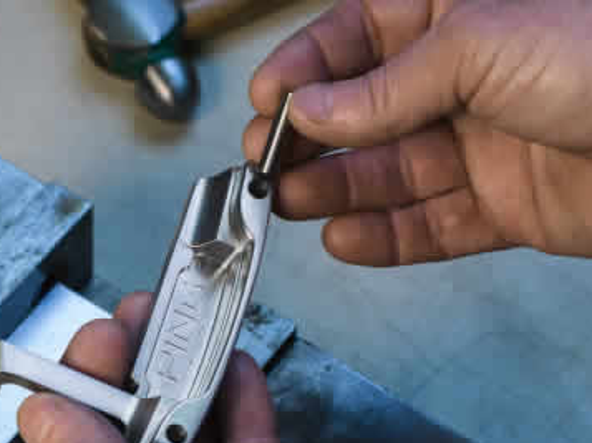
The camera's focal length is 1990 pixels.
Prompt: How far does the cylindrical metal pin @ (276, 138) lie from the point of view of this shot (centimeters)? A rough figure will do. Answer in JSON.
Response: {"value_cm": 67}

